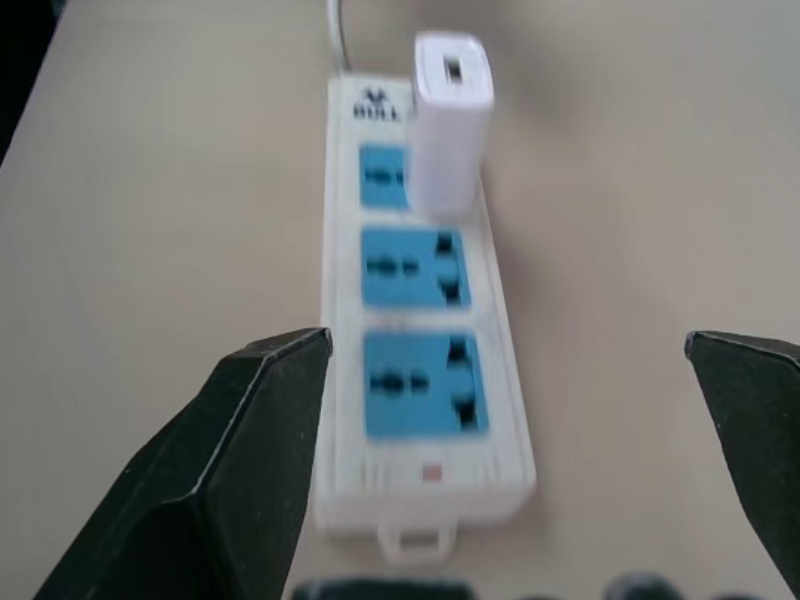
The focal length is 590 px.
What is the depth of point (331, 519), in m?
0.162
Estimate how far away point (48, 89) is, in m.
0.260
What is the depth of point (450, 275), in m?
0.200
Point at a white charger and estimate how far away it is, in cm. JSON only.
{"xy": [448, 120], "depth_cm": 17.9}
